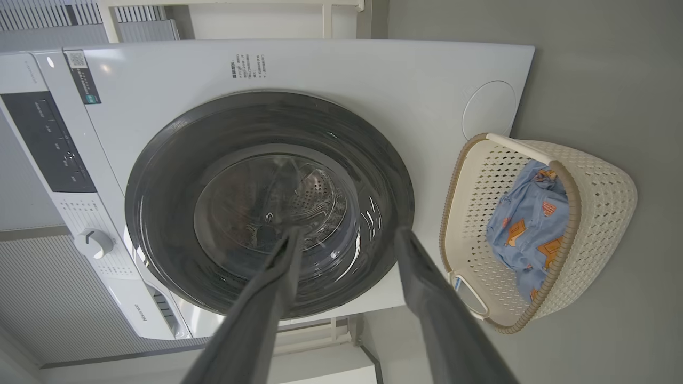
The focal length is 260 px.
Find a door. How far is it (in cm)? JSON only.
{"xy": [176, 160], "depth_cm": 33.8}
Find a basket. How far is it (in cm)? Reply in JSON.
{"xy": [603, 187], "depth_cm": 28.2}
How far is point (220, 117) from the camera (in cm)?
32.9
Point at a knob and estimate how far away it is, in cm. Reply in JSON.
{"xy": [93, 242], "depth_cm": 40.8}
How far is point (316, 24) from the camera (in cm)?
102.0
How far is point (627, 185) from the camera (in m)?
0.30
